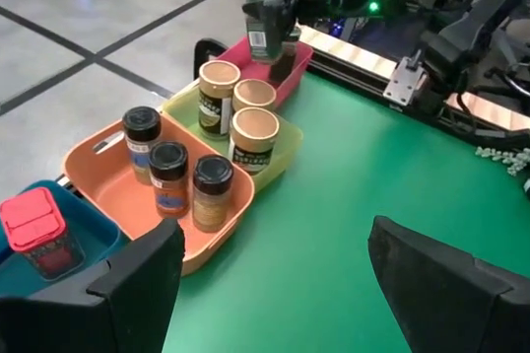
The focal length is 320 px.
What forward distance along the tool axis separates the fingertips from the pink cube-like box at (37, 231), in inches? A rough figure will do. 7
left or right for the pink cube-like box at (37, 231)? left
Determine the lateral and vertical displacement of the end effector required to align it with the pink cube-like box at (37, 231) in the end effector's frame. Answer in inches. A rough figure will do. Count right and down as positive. [-8, 4]
